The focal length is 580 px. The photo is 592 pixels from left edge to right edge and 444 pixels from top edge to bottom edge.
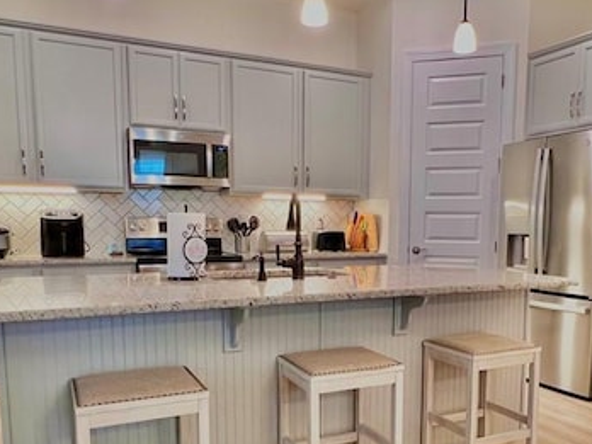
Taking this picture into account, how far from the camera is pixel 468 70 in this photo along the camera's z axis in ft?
15.0

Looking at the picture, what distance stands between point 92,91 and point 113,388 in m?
2.92

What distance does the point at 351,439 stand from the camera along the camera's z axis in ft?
8.05

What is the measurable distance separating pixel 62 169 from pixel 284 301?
2.74 m

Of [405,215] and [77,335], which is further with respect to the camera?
[405,215]

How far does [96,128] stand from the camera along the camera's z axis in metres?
4.33

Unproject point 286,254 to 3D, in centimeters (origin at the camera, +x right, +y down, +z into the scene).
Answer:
(-7, 28, 480)

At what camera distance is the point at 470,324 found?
2.85 metres

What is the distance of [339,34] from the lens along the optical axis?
536 centimetres

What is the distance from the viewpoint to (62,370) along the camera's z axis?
2.11 m

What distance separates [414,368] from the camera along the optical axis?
2.71 metres

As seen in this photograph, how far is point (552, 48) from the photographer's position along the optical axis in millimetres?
4252

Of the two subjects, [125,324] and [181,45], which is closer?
[125,324]

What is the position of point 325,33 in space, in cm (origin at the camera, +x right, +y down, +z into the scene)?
(28, -163, 531)

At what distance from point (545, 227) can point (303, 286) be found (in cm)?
234

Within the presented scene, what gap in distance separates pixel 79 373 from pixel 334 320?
1057 millimetres

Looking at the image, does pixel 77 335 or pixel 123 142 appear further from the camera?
pixel 123 142

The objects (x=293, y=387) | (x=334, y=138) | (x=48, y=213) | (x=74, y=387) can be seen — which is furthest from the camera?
(x=334, y=138)

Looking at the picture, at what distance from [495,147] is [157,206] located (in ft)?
8.84

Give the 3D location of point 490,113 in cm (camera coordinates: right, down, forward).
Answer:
(152, -83, 451)

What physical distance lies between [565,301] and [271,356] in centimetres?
238

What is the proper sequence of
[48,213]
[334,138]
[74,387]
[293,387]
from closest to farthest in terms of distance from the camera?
[74,387] → [293,387] → [48,213] → [334,138]

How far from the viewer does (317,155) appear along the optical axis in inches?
195
